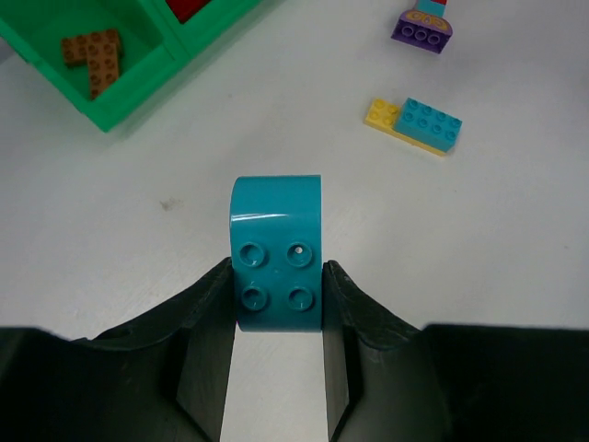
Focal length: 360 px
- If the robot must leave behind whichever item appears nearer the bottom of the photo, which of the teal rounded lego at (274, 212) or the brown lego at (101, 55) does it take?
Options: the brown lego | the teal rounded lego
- the brown lego
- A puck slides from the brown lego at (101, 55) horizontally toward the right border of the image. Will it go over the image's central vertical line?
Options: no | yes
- yes
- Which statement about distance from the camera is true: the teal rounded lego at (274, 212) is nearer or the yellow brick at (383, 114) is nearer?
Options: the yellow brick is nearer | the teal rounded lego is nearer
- the teal rounded lego is nearer
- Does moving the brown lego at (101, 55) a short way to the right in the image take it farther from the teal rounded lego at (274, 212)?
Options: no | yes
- no
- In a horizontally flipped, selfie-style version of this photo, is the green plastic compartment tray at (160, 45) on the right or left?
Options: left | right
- right
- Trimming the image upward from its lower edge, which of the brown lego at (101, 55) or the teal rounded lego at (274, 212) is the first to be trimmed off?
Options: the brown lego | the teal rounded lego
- the teal rounded lego
